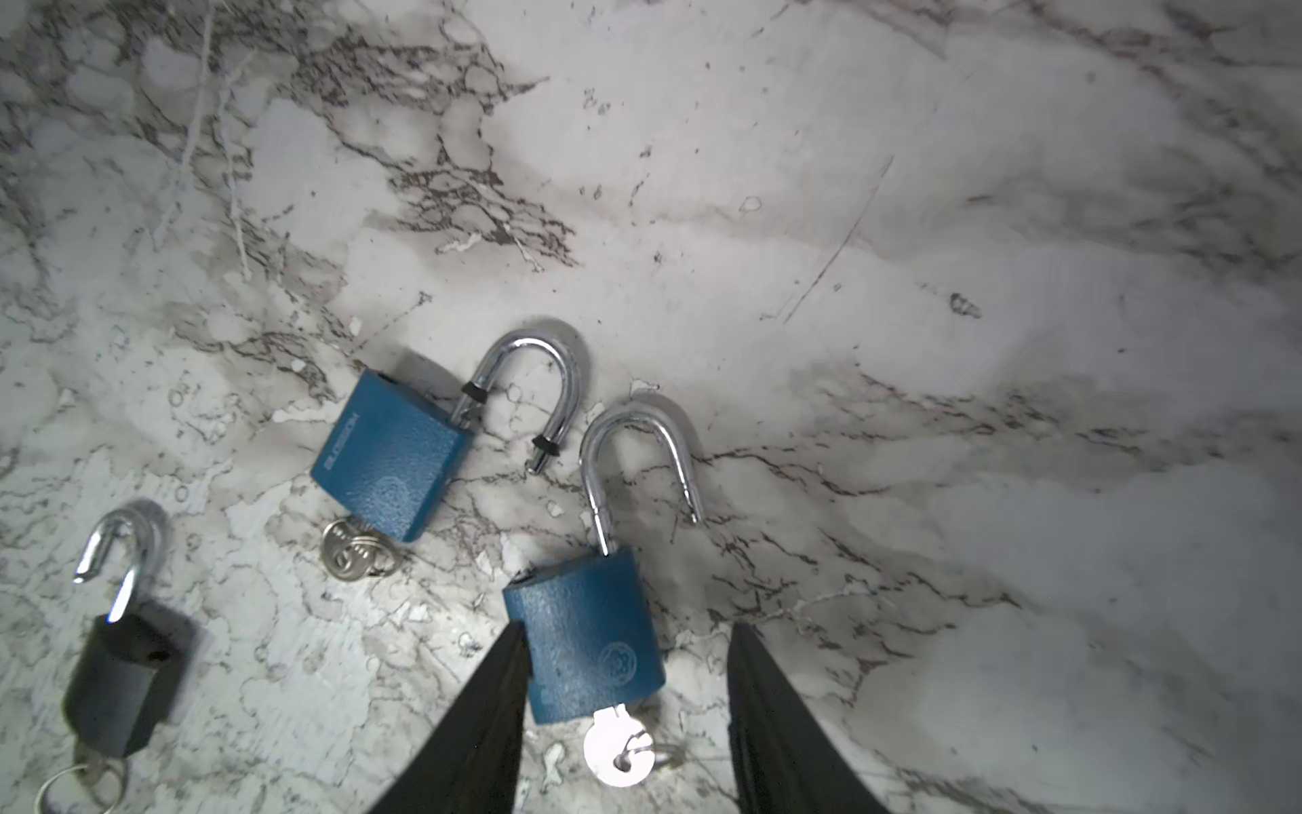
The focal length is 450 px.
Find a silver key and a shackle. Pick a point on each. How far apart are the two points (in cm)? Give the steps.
Silver key: at (617, 741), depth ≈ 12.5 cm
Shackle: at (635, 414), depth ≈ 13.4 cm
Gap in the image plane ≈ 8.4 cm
Depth gap = 13.4 − 12.5 = 0.9 cm
Total distance = √(gap in the image plane² + depth gap²) = √(8.4² + 0.9²) = 8.4 cm
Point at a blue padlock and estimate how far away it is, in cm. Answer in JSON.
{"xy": [395, 448], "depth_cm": 13.0}
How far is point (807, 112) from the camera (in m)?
0.13
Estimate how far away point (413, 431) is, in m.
0.13
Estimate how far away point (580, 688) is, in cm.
11.9
